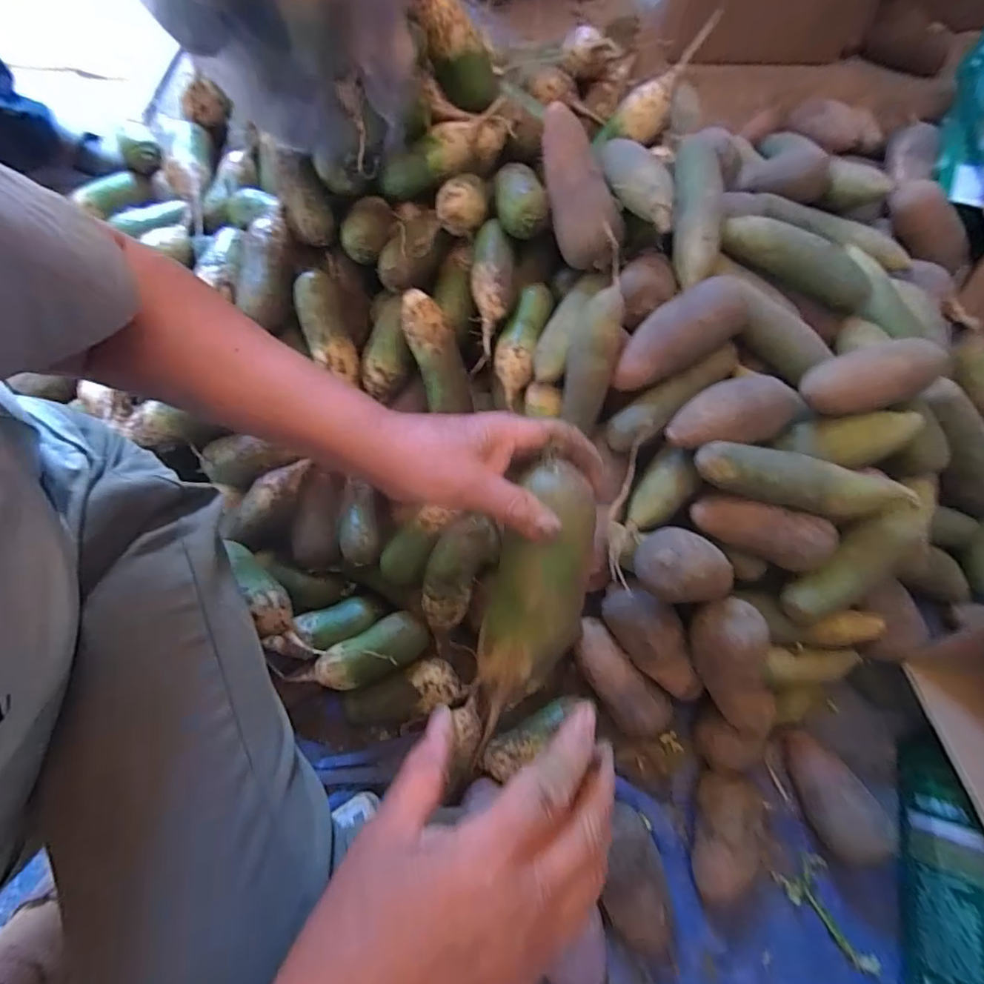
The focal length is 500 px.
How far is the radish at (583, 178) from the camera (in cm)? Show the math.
Edge pixels: (558, 101), (589, 271)
True size ~ 20.6 cm
Size in pixels = sqrt((589 - 558)**2 + (271 - 101)**2) = 173 px
Distance = focal length * true size / size in pixels = 500 * 20.6 / 173 = 59.5 cm
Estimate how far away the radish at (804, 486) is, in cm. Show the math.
Edge pixels: (697, 451), (915, 504)
True size ~ 23.2 cm
Size in pixels = sqrt((915 - 697)**2 + (504 - 451)**2) = 224 px
Distance = focal length * true size / size in pixels = 500 * 23.2 / 224 = 51.8 cm
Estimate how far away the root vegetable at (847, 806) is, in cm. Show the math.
Edge pixels: (785, 732), (890, 858)
True size ~ 18.9 cm
Size in pixels = sqrt((890 - 785)**2 + (858 - 732)**2) = 164 px
Distance = focal length * true size / size in pixels = 500 * 18.9 / 164 = 57.6 cm
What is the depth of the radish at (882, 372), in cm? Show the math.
Edge pixels: (803, 399), (948, 355)
True size ~ 15.7 cm
Size in pixels = sqrt((948 - 803)**2 + (399 - 355)**2) = 152 px
Distance = focal length * true size / size in pixels = 500 * 15.7 / 152 = 51.6 cm
